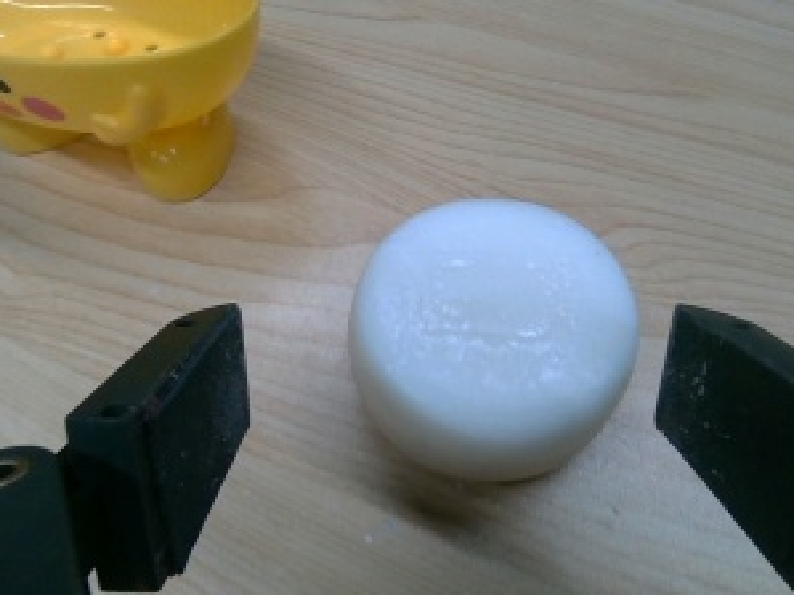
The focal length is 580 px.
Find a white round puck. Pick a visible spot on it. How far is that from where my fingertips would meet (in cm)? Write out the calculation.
Where the fingertips would meet: at (451, 352), depth ≈ 11.2 cm
White round puck: at (492, 330), depth ≈ 12.1 cm
Ahead = object depth - fingertip depth = 12.1 - 11.2 = 0.9 cm
Right of the fingertips ≈ 0.9 cm
Down from the fingertips ≈ -0.4 cm
Distance = √(ahead² + right² + down²) = √(0.9² + 0.9² + (-0.4)²) = 1.3 cm
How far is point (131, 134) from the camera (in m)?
0.15
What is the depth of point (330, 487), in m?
0.14
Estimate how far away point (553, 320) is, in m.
0.12
